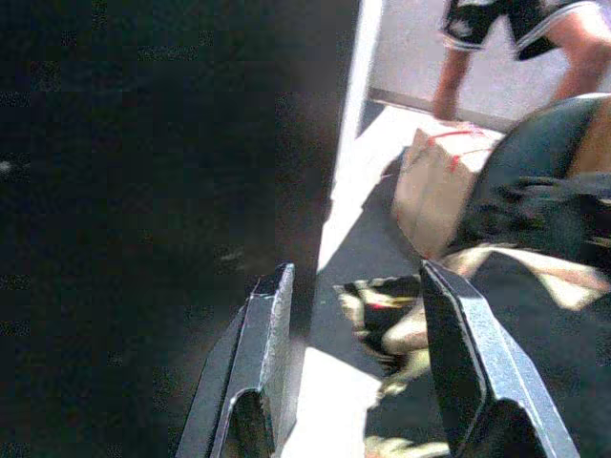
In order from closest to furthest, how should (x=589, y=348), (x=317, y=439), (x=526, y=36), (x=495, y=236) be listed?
(x=589, y=348), (x=495, y=236), (x=317, y=439), (x=526, y=36)

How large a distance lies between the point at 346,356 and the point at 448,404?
2.721ft

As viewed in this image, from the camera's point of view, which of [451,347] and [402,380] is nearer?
[451,347]

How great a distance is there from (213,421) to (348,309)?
305mm

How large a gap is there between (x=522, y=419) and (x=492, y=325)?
0.02 m

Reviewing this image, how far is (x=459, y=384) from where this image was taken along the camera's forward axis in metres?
0.08

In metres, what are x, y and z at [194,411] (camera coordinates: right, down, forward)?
(-0.020, 0.032, 0.066)

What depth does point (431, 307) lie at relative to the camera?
3.87 inches

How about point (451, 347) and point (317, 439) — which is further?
point (317, 439)

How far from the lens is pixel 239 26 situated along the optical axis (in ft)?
0.65

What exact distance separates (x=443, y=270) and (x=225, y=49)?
155 mm

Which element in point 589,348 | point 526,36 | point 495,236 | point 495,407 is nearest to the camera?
point 495,407

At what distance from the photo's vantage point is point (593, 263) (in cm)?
21.9

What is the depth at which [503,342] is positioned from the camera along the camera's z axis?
7.6 centimetres

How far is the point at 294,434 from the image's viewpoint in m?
0.74

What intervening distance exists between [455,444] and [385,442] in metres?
0.15

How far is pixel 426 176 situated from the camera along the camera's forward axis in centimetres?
108.4

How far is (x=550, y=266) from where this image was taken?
9.01 inches

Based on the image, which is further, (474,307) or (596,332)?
(596,332)

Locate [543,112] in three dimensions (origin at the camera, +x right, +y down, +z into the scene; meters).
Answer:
(0.270, -0.134, 0.452)

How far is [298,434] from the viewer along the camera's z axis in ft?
2.44

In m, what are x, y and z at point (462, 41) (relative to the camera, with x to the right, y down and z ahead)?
(0.451, -0.554, 1.158)

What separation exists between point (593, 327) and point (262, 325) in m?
0.19
